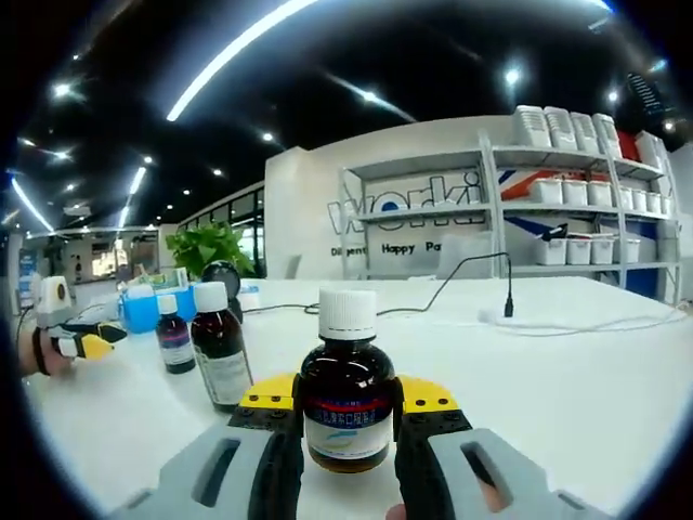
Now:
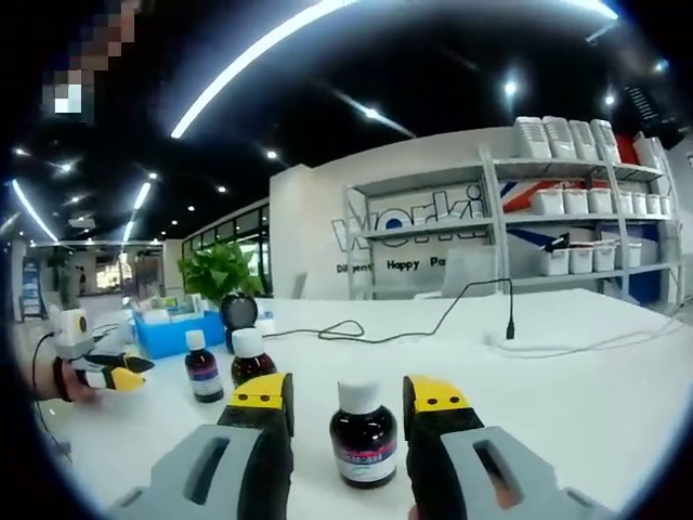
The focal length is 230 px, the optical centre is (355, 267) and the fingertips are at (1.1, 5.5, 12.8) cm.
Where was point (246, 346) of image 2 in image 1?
[209, 301]
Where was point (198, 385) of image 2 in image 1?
[168, 353]
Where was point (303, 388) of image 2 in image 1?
[288, 362]
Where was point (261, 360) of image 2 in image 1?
[223, 316]
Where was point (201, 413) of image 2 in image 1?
[174, 385]
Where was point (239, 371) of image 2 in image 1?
[199, 328]
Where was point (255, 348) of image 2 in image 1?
[219, 304]
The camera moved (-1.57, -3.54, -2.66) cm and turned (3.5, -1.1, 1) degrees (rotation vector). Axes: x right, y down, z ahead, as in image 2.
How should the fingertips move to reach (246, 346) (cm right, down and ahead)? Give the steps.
Same point in image 1: (209, 301)
Lens distortion: too large to triangulate
Estimated depth ≈ 18.3 cm
Right of the camera ≈ -9.9 cm
Down from the camera ≈ 7.2 cm
Offset = (right, down, depth) - fingertips = (-9.9, 7.2, 18.3) - (1.1, 5.5, 12.8) = (-11.0, 1.7, 5.5) cm
Is that point where the fingertips would close? no
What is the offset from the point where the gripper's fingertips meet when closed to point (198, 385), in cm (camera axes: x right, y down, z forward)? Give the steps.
Same point in image 1: (168, 353)
Lens distortion: too large to triangulate
Estimated depth ≈ 22.5 cm
Right of the camera ≈ -21.1 cm
Down from the camera ≈ 15.9 cm
Offset = (right, down, depth) - fingertips = (-21.1, 15.9, 22.5) - (1.1, 5.5, 12.8) = (-22.2, 10.4, 9.7) cm
Is that point where the fingertips would close? no
